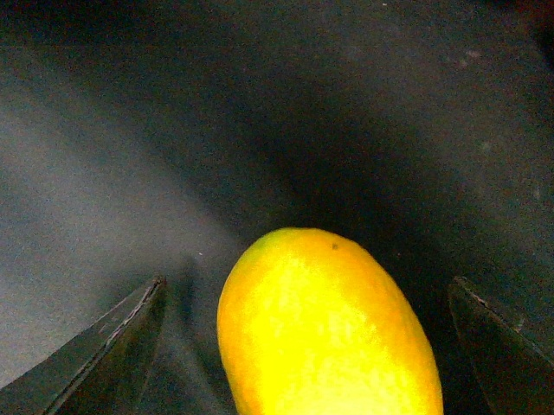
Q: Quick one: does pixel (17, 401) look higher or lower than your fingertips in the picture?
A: lower
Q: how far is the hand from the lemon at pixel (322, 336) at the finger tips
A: 2.7cm
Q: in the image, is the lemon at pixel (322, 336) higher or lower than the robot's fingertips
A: lower
